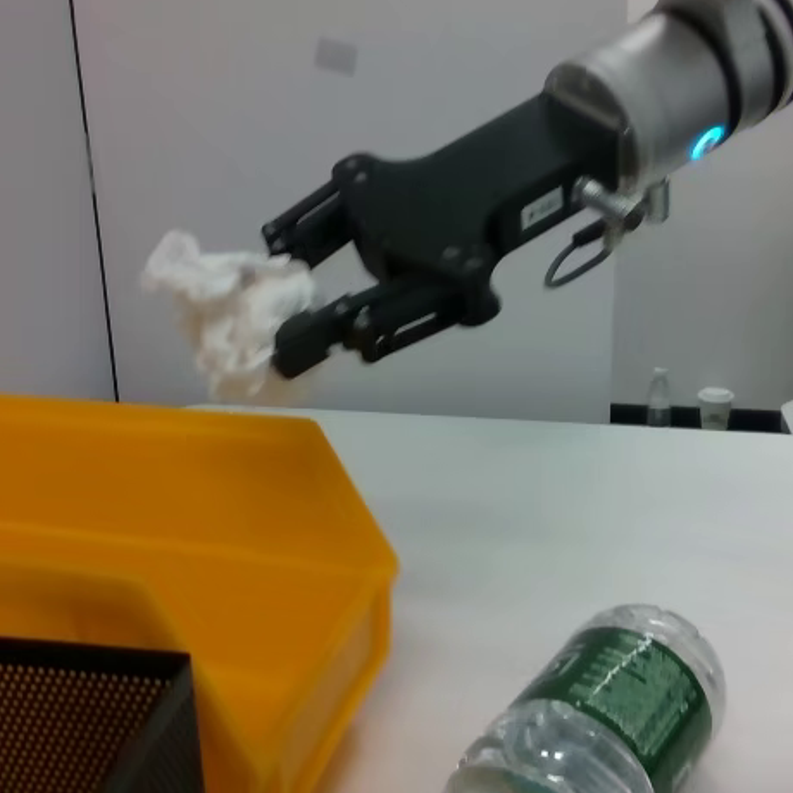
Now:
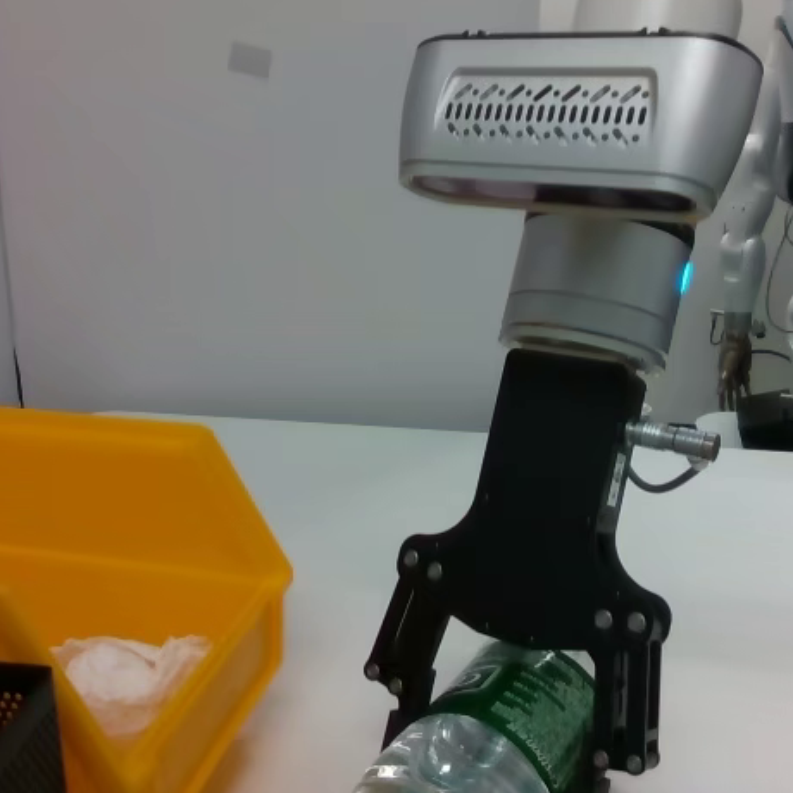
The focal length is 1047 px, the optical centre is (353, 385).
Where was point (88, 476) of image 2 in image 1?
[199, 470]
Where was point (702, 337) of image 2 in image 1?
[788, 320]
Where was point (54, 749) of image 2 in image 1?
[193, 733]
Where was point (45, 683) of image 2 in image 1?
[184, 669]
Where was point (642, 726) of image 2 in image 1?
moved
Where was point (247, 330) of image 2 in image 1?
hidden
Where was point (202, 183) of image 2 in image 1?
[289, 179]
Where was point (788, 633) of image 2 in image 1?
out of view
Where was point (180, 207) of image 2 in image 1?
[267, 203]
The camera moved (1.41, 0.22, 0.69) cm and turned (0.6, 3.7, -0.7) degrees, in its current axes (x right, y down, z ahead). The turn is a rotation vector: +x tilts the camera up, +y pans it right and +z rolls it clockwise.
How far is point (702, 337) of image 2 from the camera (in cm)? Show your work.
In image 1: (788, 320)
Lens distortion: small
With the camera's turn undone = (788, 320) rotated by (-0.6, -3.7, 0.7) degrees = (711, 337)
Parallax in x = 711 - 702 = 9 px, too small to triangulate
Estimated depth ~ 280.4 cm
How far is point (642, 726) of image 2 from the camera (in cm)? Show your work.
In image 1: it moved, so can't triangulate
Estimated depth ~ 30.9 cm
